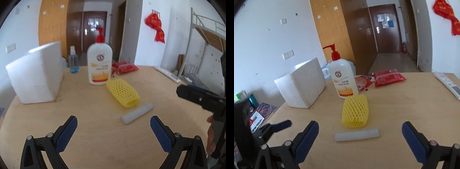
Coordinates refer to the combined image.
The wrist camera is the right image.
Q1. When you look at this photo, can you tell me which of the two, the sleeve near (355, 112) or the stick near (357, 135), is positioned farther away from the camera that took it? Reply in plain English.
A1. Of the sleeve near (355, 112) and the stick near (357, 135), the one with the larger depth is the sleeve.

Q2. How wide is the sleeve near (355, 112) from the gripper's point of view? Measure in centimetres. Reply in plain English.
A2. The estimated width of the sleeve near (355, 112) is 7.3 centimeters.

